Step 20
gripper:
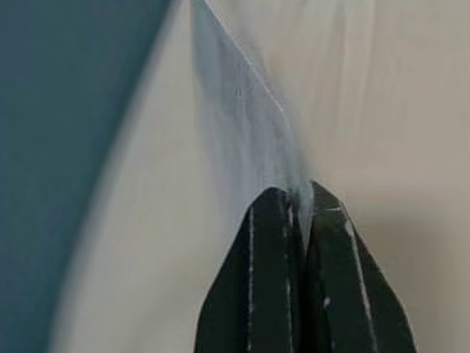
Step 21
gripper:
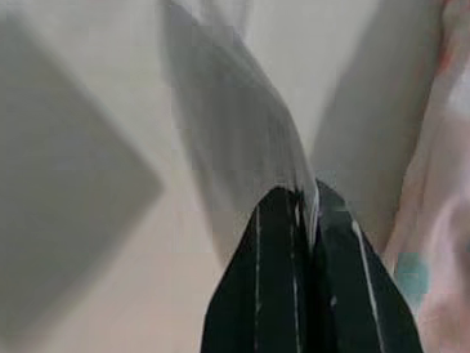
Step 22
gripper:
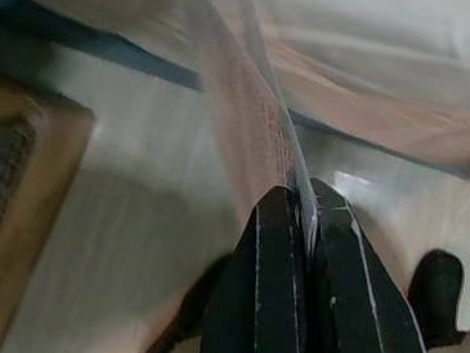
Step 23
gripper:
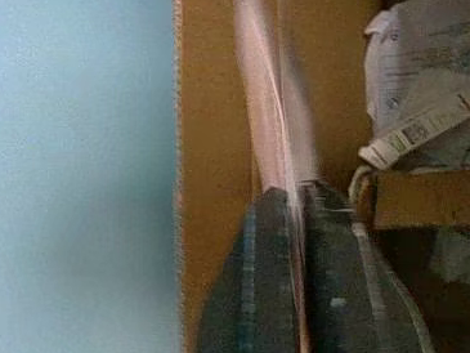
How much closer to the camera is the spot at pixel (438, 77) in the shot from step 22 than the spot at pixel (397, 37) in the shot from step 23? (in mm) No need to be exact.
145 millimetres.

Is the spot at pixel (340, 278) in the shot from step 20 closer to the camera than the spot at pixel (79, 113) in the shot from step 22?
Yes.

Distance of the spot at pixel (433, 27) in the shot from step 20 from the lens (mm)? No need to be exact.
213 millimetres.

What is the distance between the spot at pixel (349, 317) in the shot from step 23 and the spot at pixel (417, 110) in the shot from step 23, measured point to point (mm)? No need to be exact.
352 millimetres.

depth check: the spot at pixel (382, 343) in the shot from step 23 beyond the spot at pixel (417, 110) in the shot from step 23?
No.

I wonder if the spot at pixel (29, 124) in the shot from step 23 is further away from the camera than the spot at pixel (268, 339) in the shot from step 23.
Yes.

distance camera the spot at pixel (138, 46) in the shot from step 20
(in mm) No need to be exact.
318 millimetres.

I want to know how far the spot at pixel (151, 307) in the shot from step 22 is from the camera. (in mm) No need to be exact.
660 millimetres.

